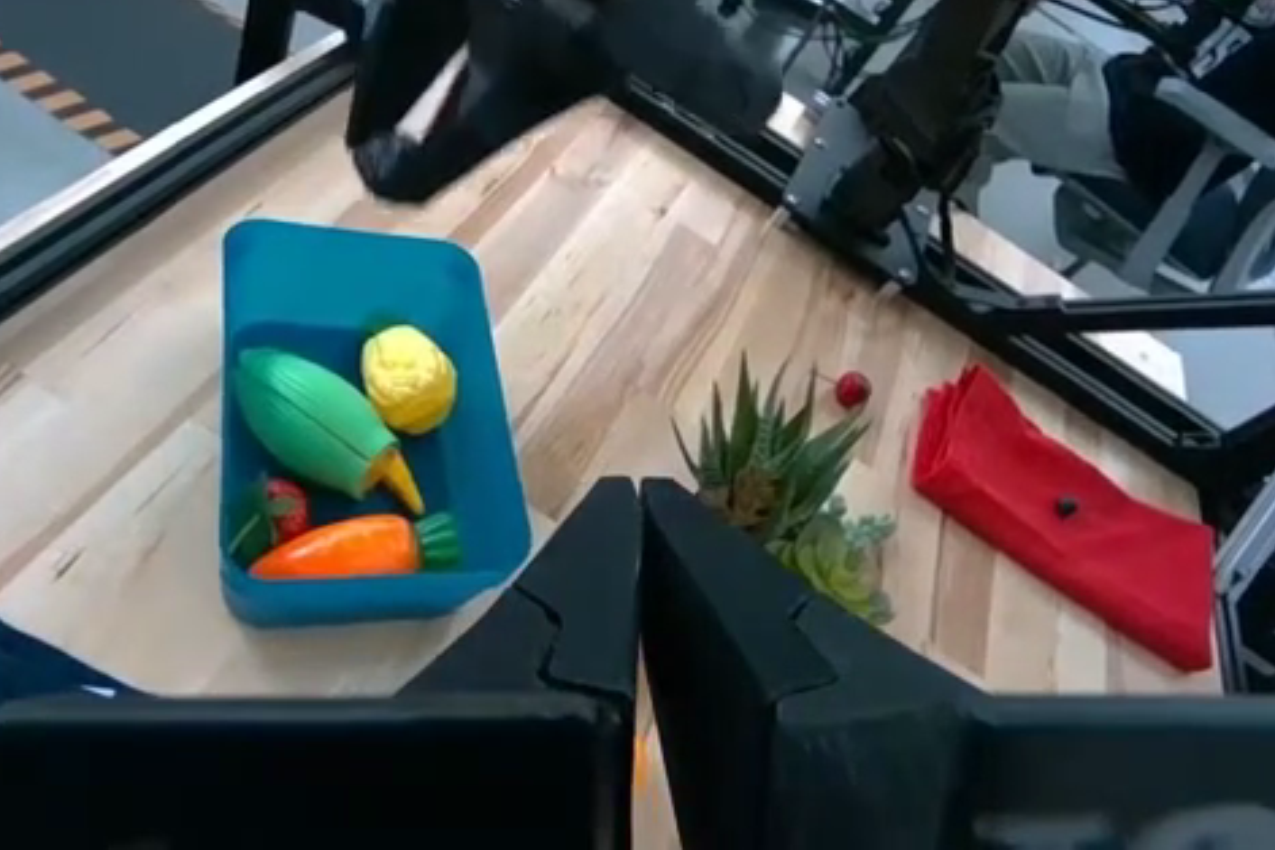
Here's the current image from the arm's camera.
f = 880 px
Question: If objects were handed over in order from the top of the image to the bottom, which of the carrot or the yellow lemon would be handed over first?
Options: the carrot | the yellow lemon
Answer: the yellow lemon

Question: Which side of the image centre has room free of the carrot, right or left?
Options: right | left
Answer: right

